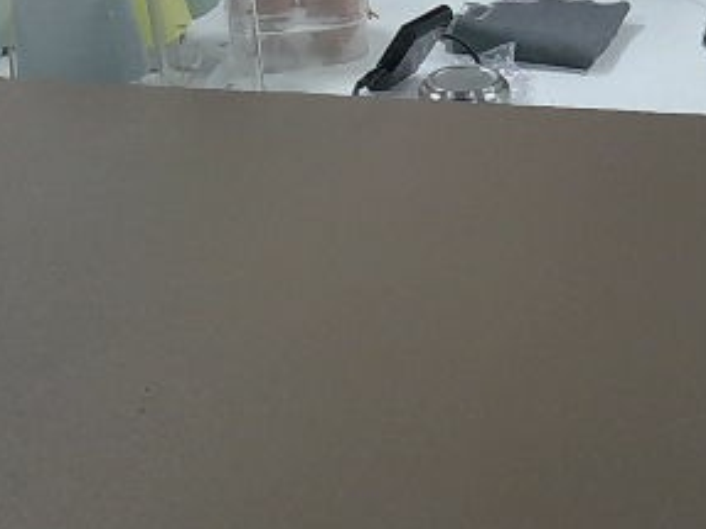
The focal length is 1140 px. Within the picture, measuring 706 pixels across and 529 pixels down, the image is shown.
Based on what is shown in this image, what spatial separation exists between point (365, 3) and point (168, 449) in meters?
0.593

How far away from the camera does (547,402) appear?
1.132 ft

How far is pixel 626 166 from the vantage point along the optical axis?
472 millimetres

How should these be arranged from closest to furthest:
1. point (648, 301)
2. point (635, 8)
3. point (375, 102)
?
point (648, 301) < point (375, 102) < point (635, 8)

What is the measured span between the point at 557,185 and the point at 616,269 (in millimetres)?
68

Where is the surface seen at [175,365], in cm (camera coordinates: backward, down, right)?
(-37.7, 3.2, -5.7)

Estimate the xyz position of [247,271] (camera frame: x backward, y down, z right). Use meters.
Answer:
(-0.423, 0.002, -0.039)

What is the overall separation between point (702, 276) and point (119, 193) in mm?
240

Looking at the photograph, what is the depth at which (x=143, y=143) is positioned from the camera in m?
0.525

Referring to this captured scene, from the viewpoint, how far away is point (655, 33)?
88.8 centimetres

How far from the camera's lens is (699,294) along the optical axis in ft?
1.266

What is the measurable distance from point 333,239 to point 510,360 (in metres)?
0.101

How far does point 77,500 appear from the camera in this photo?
327mm

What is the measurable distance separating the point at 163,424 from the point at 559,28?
60.1 cm

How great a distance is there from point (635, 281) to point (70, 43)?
0.371m

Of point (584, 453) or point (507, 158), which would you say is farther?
point (507, 158)

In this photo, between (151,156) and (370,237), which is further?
(151,156)

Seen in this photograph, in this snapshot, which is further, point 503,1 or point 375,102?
point 503,1

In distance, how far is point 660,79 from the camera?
0.806 meters

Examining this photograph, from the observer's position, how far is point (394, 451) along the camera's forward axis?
1.089 feet

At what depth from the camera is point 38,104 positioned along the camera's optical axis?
57.3cm

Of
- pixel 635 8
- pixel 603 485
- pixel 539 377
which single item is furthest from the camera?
pixel 635 8

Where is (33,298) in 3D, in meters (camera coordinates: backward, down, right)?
(-0.418, 0.012, -0.114)
